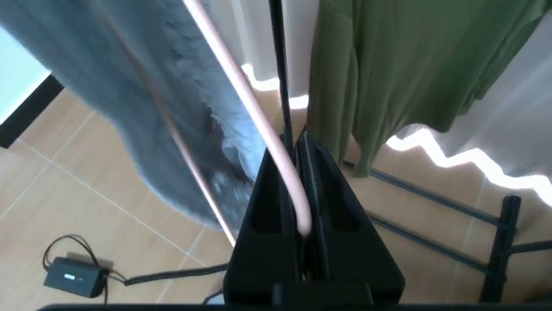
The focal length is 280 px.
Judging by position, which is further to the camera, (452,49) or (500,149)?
(500,149)

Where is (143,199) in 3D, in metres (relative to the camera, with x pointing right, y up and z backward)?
(-0.534, -0.181, -1.136)

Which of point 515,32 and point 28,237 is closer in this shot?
point 515,32

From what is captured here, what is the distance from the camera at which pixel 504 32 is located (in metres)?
0.38

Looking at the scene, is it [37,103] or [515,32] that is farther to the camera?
[37,103]

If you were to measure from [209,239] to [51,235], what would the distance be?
68.0 cm

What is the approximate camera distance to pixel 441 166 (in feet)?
3.27

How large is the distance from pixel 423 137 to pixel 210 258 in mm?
887

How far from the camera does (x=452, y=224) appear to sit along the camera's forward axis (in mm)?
936

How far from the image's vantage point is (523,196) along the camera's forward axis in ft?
3.02

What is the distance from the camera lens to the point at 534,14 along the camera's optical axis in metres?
0.36

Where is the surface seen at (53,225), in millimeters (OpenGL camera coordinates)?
(-919, -293, -1150)

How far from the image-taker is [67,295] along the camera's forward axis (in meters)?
1.04

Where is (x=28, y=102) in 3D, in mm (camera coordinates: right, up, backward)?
(-1197, 258, -1346)

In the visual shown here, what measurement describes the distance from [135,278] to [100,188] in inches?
16.40

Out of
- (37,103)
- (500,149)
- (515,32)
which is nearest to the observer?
(515,32)

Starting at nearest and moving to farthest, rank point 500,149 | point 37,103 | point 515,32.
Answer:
point 515,32, point 500,149, point 37,103

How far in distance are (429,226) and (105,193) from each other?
1.26 m

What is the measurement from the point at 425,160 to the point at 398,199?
17.6 centimetres

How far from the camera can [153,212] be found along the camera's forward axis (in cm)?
111.2

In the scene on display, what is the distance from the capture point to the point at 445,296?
0.87 metres

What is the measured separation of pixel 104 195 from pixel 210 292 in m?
0.61

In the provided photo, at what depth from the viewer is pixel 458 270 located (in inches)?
34.85
